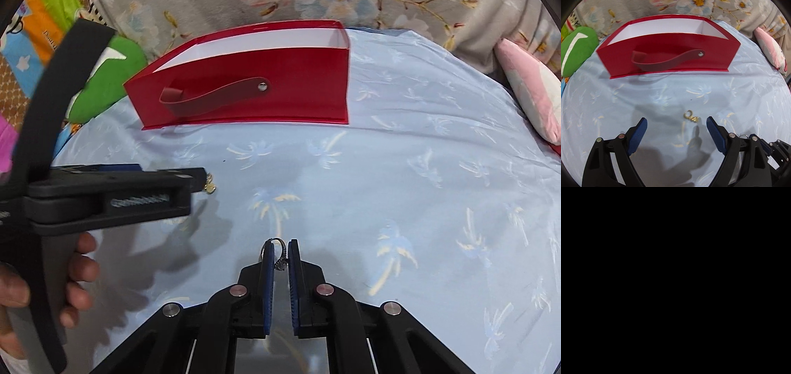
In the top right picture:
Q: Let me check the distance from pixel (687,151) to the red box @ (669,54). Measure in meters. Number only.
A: 0.176
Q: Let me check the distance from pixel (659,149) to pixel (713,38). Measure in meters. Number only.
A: 0.212
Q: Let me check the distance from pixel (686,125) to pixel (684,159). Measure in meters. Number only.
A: 0.056
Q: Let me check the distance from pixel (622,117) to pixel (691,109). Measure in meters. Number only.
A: 0.130
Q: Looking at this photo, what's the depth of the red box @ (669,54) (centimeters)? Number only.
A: 16.2
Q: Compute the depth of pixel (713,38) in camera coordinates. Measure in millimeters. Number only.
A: 133
